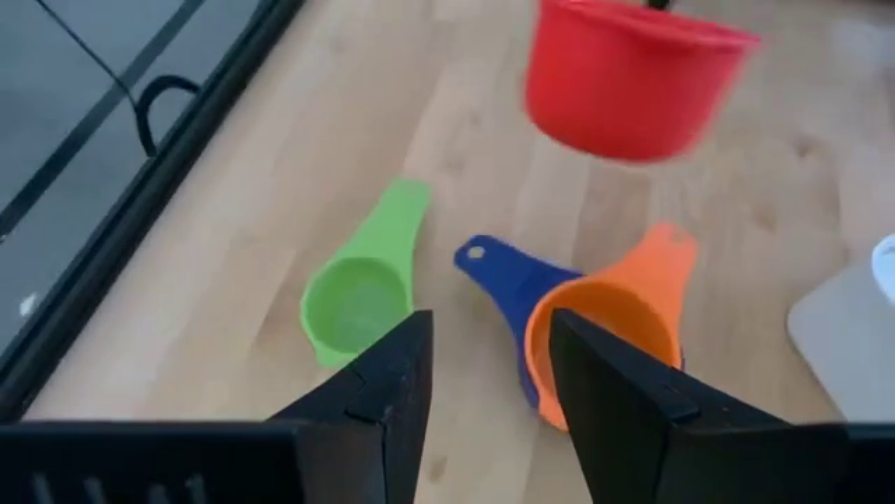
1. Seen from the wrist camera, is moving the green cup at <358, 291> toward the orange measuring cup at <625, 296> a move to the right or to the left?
right
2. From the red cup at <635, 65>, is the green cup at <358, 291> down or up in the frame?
down
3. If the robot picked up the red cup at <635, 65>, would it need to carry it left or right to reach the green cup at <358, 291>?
left
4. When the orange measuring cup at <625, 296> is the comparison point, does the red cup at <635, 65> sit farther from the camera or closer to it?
closer
